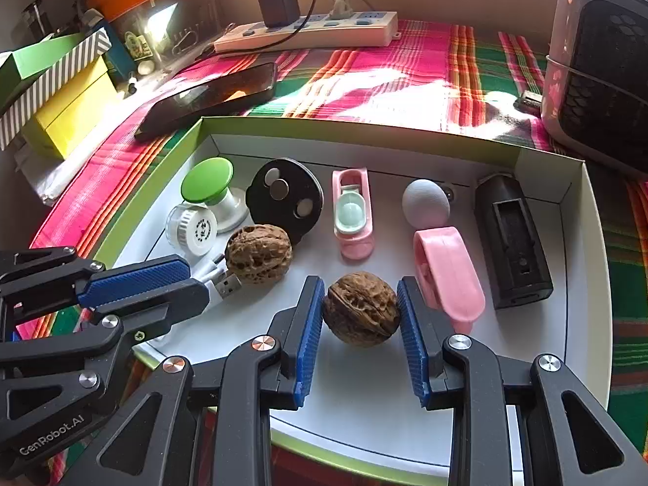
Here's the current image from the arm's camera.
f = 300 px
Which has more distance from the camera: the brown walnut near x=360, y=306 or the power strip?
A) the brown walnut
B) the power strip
B
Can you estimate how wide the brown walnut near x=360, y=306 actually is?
1.1 inches
